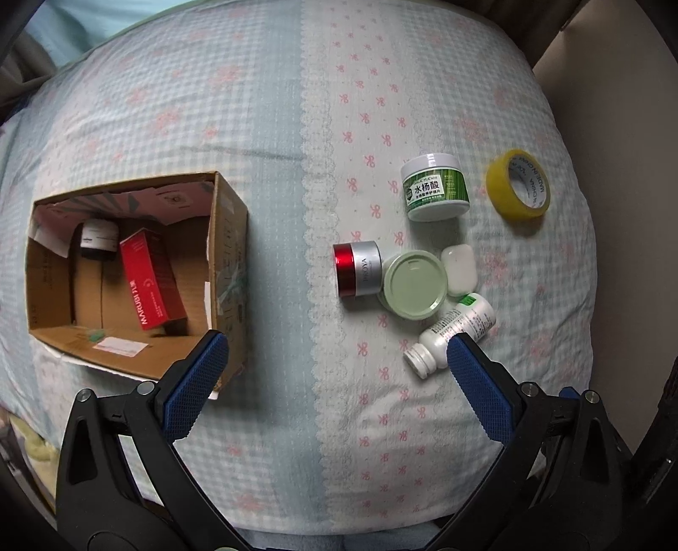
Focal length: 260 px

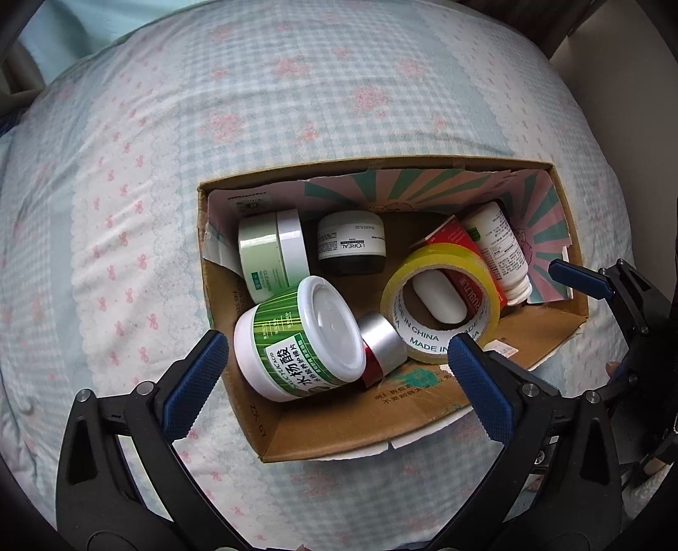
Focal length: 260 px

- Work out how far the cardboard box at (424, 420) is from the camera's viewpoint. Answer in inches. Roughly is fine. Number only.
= 5
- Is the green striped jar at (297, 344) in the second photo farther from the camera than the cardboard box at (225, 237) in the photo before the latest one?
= nope
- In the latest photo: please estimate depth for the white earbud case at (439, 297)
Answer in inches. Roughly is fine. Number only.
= 9
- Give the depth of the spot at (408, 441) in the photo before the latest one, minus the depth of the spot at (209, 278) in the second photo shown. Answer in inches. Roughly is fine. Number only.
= 5
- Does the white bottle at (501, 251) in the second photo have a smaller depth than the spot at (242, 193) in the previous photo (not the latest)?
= yep
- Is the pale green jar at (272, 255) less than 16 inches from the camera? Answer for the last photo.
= yep
